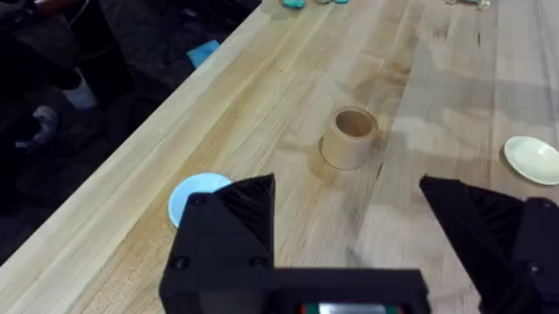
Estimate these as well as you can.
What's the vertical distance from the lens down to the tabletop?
roughly 333 millimetres

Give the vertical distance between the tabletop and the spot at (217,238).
roughly 233 millimetres

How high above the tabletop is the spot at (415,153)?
roughly 0 millimetres

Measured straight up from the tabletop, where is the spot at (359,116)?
roughly 52 millimetres

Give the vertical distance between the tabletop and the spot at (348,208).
roughly 0 millimetres

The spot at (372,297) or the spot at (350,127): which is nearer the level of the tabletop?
the spot at (350,127)

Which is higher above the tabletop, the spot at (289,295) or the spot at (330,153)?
the spot at (289,295)

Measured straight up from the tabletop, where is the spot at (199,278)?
roughly 240 millimetres

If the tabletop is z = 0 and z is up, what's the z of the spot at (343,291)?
roughly 253 millimetres

